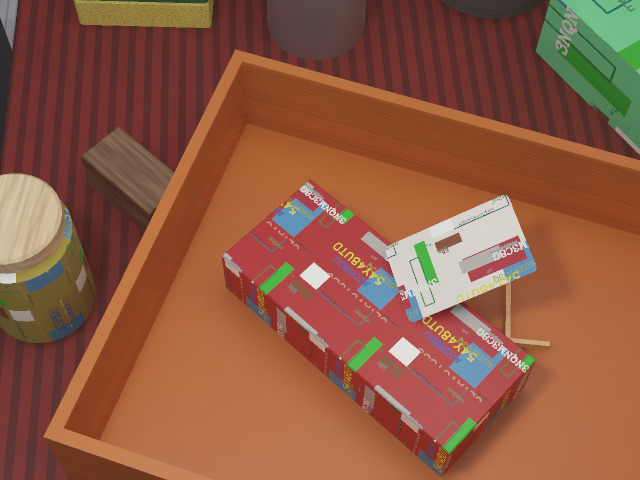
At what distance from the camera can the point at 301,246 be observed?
69.0cm

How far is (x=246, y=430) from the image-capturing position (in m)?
0.674

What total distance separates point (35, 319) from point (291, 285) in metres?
0.164

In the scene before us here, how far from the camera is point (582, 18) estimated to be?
0.767m

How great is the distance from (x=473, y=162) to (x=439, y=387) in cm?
18.0

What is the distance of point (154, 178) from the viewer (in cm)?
72.6

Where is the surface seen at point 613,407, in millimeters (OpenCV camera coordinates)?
(190, 109, 685)

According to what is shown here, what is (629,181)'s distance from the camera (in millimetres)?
705

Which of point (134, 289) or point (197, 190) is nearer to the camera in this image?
point (134, 289)

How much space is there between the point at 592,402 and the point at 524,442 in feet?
0.178

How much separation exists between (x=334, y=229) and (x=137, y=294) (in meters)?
0.136

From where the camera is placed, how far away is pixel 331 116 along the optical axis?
29.69 inches

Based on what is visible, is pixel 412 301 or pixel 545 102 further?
pixel 545 102

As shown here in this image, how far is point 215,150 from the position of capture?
734 millimetres

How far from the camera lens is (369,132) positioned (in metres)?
0.755

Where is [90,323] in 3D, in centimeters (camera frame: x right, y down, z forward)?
(-15.5, 5.6, 71.4)

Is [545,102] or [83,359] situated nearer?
[83,359]
